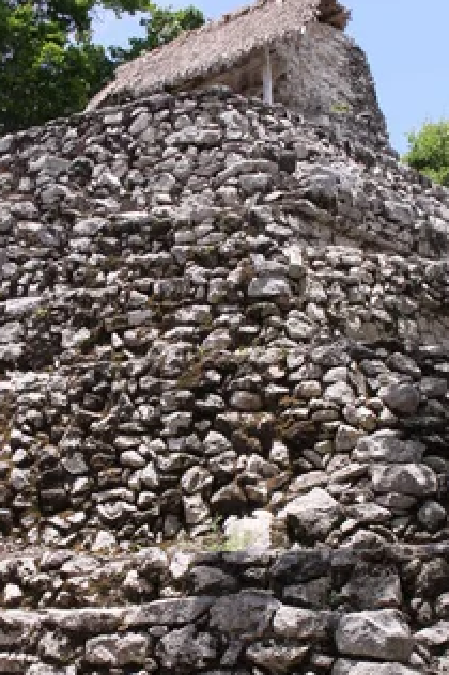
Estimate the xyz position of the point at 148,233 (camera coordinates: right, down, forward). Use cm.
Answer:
(-66, -89, 1005)

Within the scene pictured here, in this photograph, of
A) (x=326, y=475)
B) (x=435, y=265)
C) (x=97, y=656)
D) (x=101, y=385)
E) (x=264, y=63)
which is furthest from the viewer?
(x=264, y=63)

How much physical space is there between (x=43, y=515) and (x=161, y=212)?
3.48 metres

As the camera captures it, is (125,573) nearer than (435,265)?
Yes

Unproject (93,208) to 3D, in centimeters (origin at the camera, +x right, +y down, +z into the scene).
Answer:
(-126, -123, 1109)

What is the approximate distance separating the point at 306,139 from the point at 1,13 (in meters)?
15.8

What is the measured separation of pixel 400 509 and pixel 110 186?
575 centimetres

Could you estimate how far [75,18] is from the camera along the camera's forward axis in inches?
1066

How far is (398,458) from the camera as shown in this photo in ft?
22.3

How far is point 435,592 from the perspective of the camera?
18.7 ft

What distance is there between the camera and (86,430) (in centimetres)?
811

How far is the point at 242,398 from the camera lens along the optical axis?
25.6 feet

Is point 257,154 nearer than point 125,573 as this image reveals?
No

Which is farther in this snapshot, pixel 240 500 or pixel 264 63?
pixel 264 63

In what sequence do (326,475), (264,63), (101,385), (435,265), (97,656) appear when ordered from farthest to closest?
1. (264,63)
2. (435,265)
3. (101,385)
4. (326,475)
5. (97,656)

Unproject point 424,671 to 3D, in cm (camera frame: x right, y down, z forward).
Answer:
(94, 158, 531)

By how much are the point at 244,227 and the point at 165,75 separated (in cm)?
1017

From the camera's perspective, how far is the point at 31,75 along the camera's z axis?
2539 cm

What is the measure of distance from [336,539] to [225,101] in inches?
246

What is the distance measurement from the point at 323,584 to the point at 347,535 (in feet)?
2.51

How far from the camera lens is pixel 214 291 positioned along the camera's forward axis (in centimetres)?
904

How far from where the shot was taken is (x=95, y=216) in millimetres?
10803

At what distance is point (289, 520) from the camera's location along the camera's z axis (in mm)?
6600
